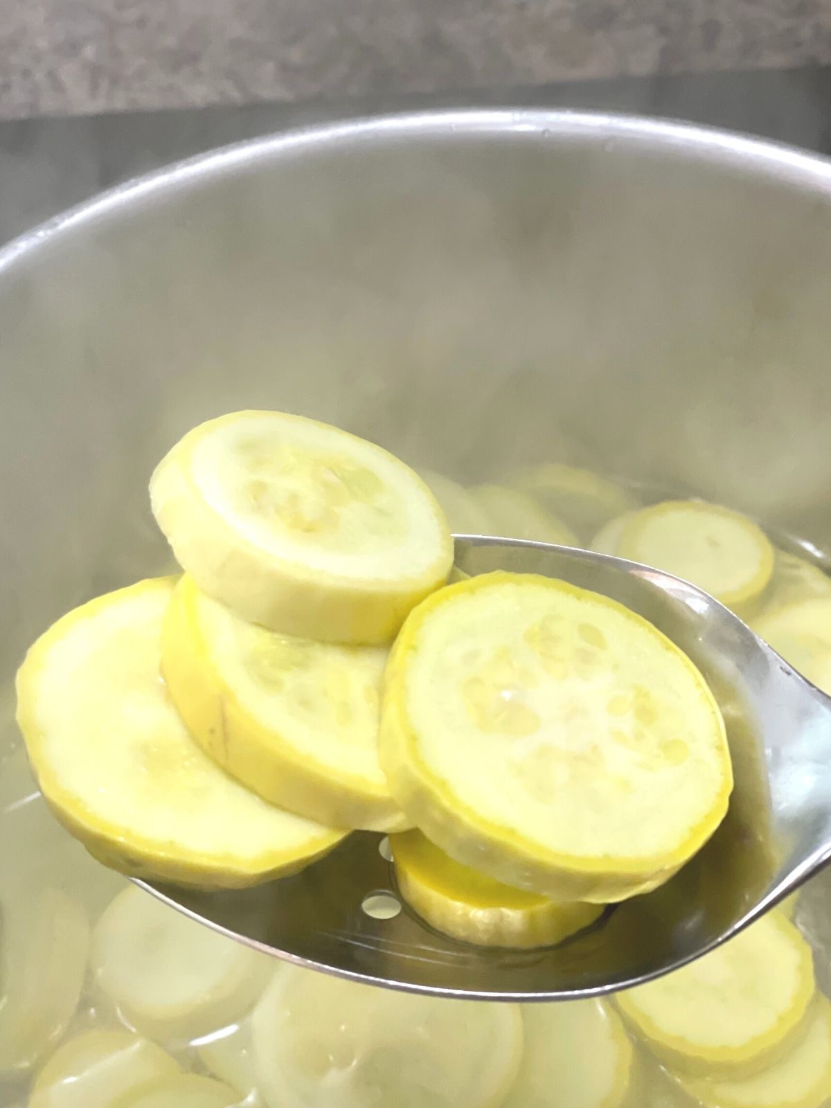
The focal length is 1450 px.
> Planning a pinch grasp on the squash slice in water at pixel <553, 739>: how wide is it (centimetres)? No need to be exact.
I'd estimate 5 cm.
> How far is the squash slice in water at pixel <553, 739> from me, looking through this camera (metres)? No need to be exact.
0.18 m, roughly.
